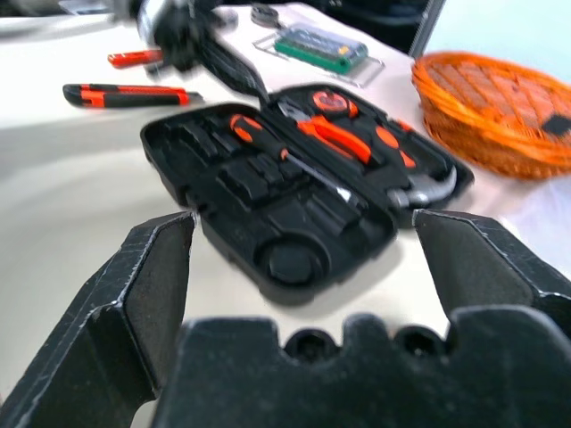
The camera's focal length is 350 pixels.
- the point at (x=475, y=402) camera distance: 41mm.
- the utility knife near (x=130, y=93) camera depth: 406mm.
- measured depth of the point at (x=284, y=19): 742mm.
